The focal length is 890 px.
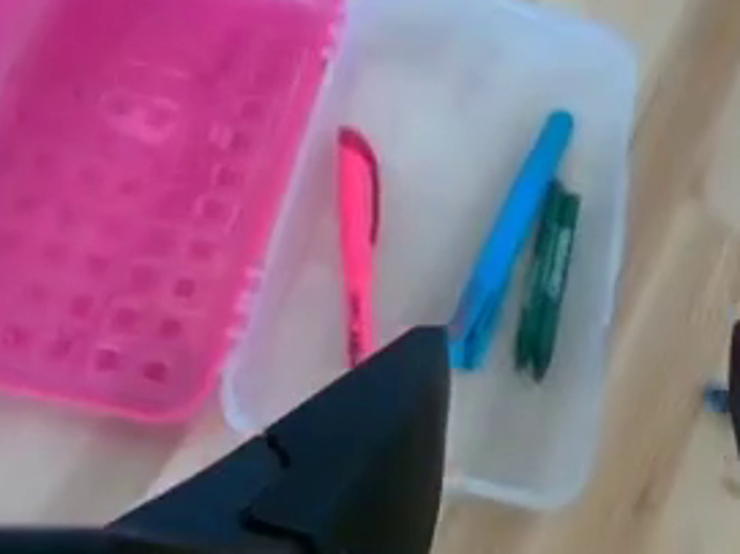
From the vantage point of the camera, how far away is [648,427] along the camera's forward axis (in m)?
0.36

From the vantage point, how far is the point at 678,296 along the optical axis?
385mm

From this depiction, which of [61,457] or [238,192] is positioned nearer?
[61,457]

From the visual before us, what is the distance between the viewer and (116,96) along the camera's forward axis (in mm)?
385

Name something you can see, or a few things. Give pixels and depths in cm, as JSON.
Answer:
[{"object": "green pen", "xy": [547, 282], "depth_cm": 37.1}]

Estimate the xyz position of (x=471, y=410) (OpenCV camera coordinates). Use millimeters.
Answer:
(41, 53, 354)

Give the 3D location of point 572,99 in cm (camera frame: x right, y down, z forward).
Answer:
(9.7, -8.5, 41.2)

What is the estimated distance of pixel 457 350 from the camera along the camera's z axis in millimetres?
351

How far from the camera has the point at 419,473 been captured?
8.9 cm

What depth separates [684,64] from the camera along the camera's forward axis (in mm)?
433

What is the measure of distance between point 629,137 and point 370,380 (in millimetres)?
355

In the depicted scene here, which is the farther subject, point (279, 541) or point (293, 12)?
point (293, 12)

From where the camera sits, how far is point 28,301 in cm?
35.0

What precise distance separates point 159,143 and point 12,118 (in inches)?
2.22

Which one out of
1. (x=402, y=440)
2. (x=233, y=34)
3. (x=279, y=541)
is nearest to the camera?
(x=279, y=541)

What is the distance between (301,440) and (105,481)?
0.910 ft

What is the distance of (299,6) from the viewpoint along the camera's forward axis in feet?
1.35

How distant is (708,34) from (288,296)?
264 millimetres
